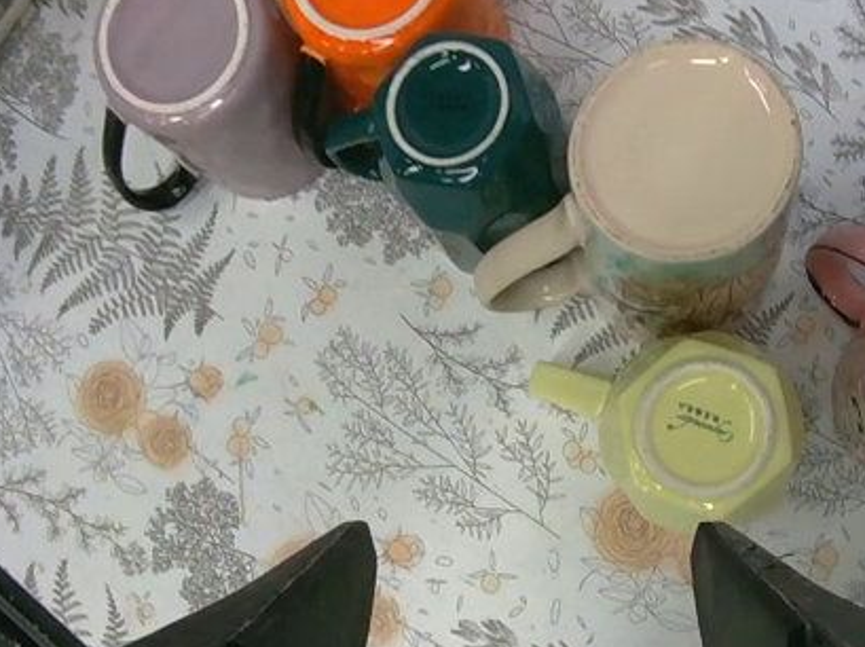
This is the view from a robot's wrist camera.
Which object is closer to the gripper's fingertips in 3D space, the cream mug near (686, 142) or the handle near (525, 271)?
the cream mug
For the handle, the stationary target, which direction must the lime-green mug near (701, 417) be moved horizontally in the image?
left
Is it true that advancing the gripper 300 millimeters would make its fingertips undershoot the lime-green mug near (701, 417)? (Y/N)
N
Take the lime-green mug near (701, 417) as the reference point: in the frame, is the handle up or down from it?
up
